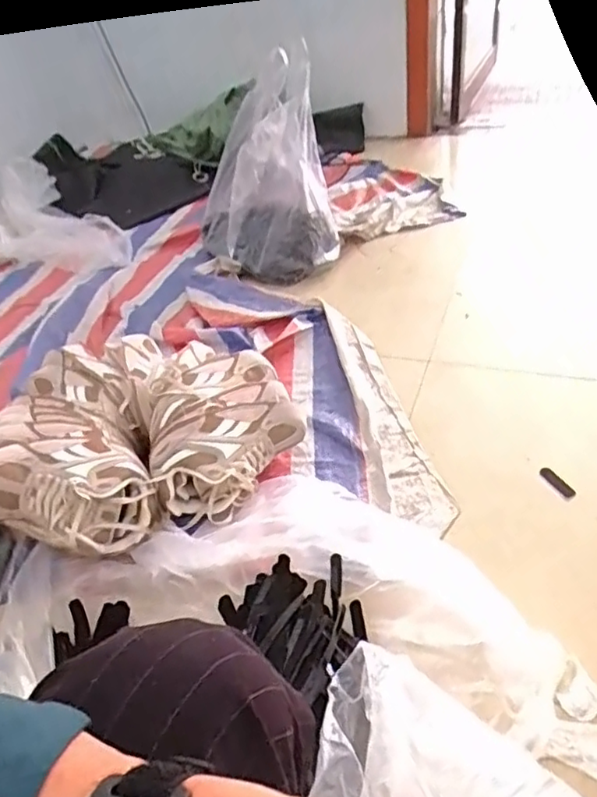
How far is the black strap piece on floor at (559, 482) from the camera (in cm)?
90.6
